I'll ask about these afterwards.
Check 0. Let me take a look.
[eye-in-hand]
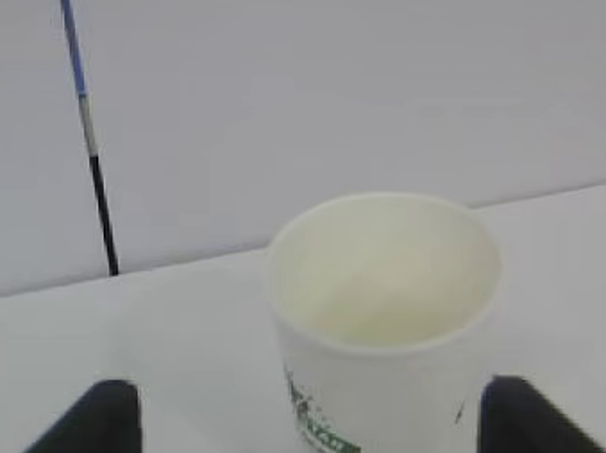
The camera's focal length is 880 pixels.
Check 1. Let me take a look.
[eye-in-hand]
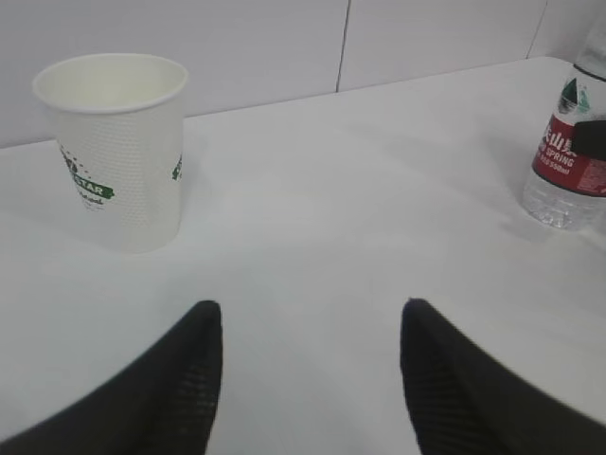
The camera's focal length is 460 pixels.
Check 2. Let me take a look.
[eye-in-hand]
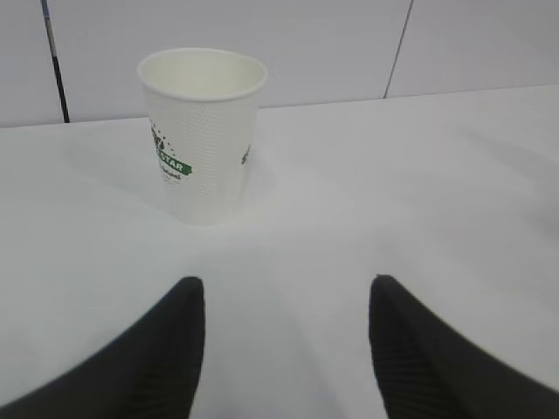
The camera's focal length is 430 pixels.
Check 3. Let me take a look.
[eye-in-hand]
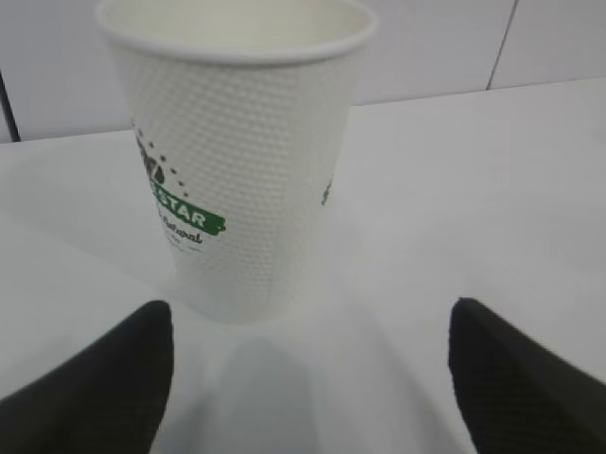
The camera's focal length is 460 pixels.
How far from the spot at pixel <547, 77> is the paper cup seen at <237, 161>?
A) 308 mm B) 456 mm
B

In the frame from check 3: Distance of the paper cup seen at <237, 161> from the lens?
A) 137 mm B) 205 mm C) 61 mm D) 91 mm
A

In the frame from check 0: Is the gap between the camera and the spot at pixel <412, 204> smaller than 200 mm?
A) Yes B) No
B

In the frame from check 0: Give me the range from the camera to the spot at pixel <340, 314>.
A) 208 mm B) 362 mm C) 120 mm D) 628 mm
B

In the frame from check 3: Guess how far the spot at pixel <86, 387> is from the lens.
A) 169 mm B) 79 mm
B

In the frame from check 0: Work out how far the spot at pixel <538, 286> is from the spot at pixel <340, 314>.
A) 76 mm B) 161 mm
B

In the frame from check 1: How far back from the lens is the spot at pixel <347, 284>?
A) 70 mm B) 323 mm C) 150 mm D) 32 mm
B

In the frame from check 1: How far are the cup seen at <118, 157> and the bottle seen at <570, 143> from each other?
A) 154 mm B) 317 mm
B

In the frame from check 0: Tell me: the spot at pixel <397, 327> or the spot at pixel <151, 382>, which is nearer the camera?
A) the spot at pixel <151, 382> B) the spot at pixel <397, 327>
B

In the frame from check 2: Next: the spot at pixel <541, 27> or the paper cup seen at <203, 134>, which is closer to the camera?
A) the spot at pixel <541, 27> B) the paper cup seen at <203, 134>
B

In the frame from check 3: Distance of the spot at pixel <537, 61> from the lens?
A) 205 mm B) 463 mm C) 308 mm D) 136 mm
B

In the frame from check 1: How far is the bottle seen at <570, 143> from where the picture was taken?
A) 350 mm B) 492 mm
A

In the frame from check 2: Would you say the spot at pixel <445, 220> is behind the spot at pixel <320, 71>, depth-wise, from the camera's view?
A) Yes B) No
B

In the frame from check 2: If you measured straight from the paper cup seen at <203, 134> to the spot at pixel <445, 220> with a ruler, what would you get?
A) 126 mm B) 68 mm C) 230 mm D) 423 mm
C

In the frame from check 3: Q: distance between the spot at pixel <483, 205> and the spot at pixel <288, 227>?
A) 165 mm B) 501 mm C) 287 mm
A

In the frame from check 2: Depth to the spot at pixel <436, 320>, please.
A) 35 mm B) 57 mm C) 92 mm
C

